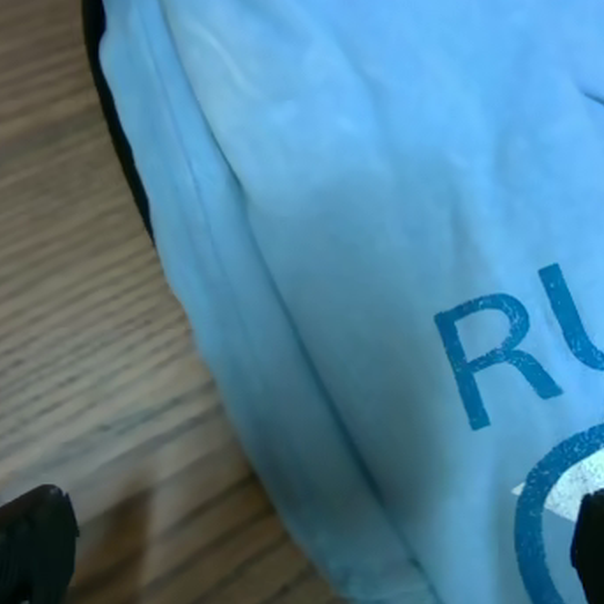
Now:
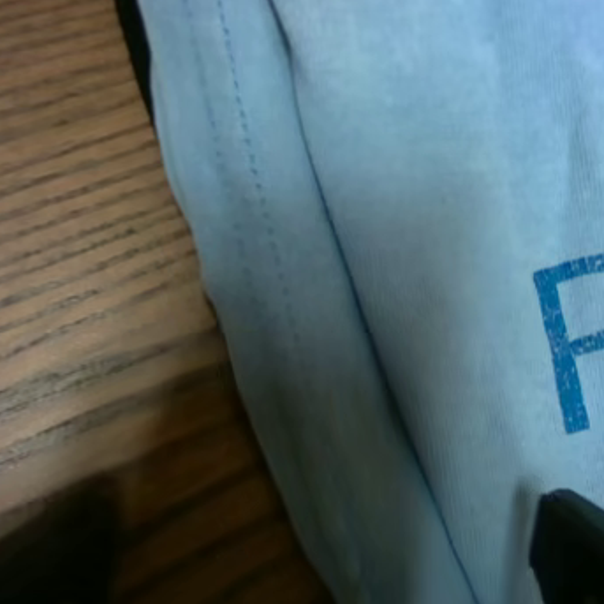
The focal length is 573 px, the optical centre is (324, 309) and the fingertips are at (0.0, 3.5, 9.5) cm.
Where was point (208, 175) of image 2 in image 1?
[194, 280]
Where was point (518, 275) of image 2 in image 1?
[423, 319]
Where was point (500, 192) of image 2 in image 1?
[402, 262]
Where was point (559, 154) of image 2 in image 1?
[443, 229]
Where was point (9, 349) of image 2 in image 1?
[74, 412]
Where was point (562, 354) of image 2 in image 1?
[463, 373]
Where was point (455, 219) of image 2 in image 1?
[370, 286]
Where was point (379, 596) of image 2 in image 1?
[345, 560]
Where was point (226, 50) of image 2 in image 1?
[196, 193]
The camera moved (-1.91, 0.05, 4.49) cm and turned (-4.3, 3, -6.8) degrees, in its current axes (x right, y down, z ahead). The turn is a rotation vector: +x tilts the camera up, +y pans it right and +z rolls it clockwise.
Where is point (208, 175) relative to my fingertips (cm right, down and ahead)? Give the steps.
Same point in image 1: (194, 280)
Lens distortion: small
Corrected for the turn = (194, 280) rotated by (4.3, -3, 6.8) degrees = (168, 219)
Disparity in y = 219 − 175 = 44 px
Pixels from centre = 219 − 309 = -90 px
Depth = (focal length × move down − pixels from centre × move ahead) / disparity = (573 × 0.05 − (-90) × 4.49) / 44 = (28.65 − (-404.1)) / 44 = 432.75 / 44 = 9.8 cm
Right of the camera = (x − centre x) × depth / focal length = (208 − 324) × 9.8 / 573 = -2.0 cm
Down from the camera = (y − centre y) × depth / focal length = (175 − 309) × 9.8 / 573 = -2.3 cm
From the fingertips = (right, down, depth) − fingertips = (-2.0, -2.3, 9.8) − (0.0, 3.5, 9.5) = (-2.0, -5.8, 0.3) cm
Between the fingers? no
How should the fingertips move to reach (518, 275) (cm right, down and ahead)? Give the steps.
Same point in image 1: (423, 319)
Lens distortion: small
Corrected for the turn = (423, 319) rotated by (4.3, -3, 6.8) degrees = (393, 286)
Disparity in x = 393 − 518 = -125 px
Pixels from centre = 393 − 324 = 69 px
Depth = (focal length × move right − pixels from centre × move ahead) / disparity = (573 × (-1.91) − 69 × 4.49) / (-125) = (-1094.43 − 309.81) / (-125) = -1404.24 / (-125) = 11.2 cm
Right of the camera = (x − centre x) × depth / focal length = (518 − 324) × 11.2 / 573 = 3.8 cm
Down from the camera = (y − centre y) × depth / focal length = (275 − 309) × 11.2 / 573 = -0.7 cm
From the fingertips = (right, down, depth) − fingertips = (3.8, -0.7, 11.2) − (0.0, 3.5, 9.5) = (3.8, -4.2, 1.7) cm
Between the fingers? no
